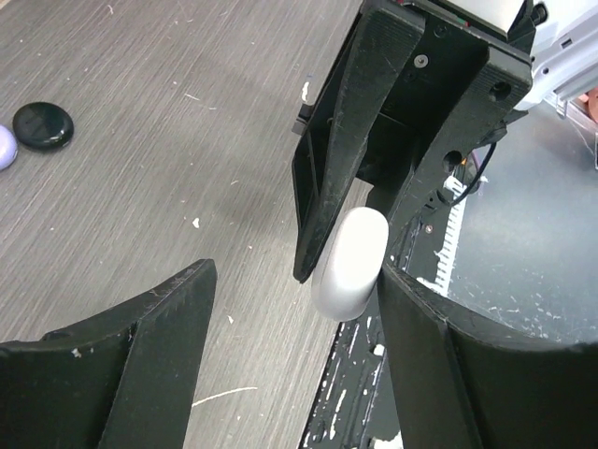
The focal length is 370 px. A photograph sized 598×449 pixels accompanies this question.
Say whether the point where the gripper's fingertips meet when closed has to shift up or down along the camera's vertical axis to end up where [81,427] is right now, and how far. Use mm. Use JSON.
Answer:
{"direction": "down", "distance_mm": 18}

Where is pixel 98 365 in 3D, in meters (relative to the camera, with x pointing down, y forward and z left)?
(0.024, 0.063, 0.035)

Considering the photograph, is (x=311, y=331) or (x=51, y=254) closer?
(x=51, y=254)

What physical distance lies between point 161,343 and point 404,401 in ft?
0.235

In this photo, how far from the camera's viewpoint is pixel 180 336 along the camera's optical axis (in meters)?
0.106

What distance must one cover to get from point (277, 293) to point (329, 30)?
39.5 cm

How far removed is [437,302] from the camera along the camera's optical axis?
99mm

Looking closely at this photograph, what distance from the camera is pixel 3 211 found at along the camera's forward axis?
1.068 ft

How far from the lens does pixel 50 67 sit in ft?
1.234

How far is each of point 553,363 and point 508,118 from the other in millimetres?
450

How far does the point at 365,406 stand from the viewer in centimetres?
39.5

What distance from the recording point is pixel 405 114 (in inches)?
6.97

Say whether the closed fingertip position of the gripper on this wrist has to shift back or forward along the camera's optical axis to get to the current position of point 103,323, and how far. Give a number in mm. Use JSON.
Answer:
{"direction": "back", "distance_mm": 68}

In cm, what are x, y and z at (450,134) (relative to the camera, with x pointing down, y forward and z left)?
(-3.9, 15.5, -6.5)

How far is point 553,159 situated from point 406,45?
25.88 inches

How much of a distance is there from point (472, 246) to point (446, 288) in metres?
0.083

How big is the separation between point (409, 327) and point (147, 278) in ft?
1.013

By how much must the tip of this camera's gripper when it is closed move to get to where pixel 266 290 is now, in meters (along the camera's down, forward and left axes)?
(0.052, 0.244, 0.033)

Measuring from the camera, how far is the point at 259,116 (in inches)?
17.80

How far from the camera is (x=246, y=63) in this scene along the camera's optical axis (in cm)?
46.7

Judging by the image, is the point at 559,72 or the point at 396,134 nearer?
the point at 396,134

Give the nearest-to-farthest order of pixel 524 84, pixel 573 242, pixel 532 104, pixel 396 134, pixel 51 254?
1. pixel 524 84
2. pixel 396 134
3. pixel 51 254
4. pixel 532 104
5. pixel 573 242

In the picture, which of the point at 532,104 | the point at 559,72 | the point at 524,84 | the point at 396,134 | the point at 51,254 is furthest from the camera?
the point at 532,104

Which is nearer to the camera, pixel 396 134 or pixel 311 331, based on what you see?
pixel 396 134

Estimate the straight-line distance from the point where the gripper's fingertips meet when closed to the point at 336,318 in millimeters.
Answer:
27

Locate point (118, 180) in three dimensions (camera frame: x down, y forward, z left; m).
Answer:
(-0.047, 0.370, 0.184)

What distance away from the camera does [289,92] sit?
0.479 m
